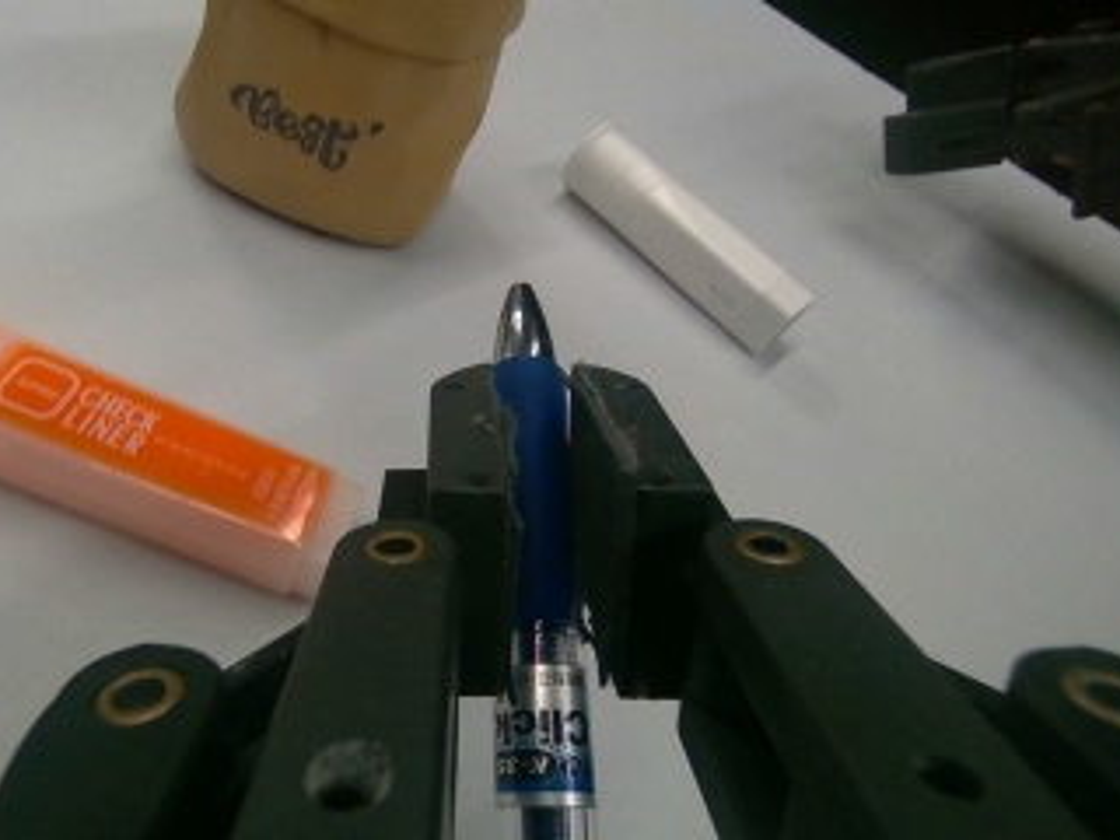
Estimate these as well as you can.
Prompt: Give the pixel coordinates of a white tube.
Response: <691, 236>

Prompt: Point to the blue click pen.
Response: <537, 509>

